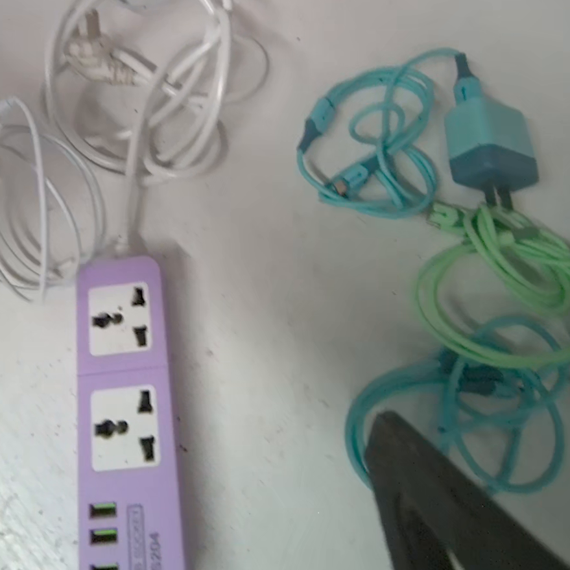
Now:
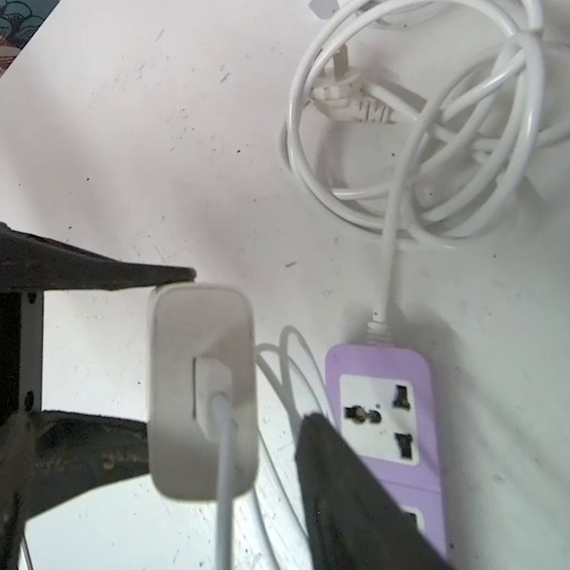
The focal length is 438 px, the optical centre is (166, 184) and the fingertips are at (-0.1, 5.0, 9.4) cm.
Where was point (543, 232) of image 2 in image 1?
[236, 171]
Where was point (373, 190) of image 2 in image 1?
[119, 136]
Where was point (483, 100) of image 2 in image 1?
[197, 64]
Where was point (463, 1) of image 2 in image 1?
out of view
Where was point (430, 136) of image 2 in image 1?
[161, 91]
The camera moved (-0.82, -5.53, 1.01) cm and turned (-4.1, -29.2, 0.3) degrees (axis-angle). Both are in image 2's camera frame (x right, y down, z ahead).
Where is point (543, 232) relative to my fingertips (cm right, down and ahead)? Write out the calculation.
Match in image 1: (236, 171)
Lens distortion: small
Without the rotation = (236, 171) rotated by (4.1, 29.2, -0.3) degrees = (513, 130)
Parallax in y = 130 - 232 = -102 px
Pixels from centre = 130 - 184 = -54 px
Depth = (focal length * move down - pixels from centre * move ahead) / parallax = (438 * (-5.53) - (-54) * 1.01) / (-102) = (-2422.14 - (-54.54)) / (-102) = -2367.6 / (-102) = 23.2 cm
Right of the camera = (x - centre x) * depth / focal length = (543 - 166) * 23.2 / 438 = 20.0 cm
Down from the camera = (y - centre y) * depth / focal length = (232 - 184) * 23.2 / 438 = 2.5 cm
Offset = (right, down, depth) - fingertips = (20.0, 2.5, 23.2) - (-0.1, 5.0, 9.4) = (20.1, -2.5, 13.8) cm
Between the fingers? no
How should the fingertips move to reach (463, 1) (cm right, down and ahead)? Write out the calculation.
Match in image 1: out of view, so can't triangulate
Depth by eye ~ 24.3 cm
Right of the camera ~ 16.5 cm
Down from the camera ~ -9.5 cm
Offset = (right, down, depth) - fingertips = (16.5, -9.5, 24.3) - (-0.1, 5.0, 9.4) = (16.6, -14.5, 14.9) cm
Between the fingers? no
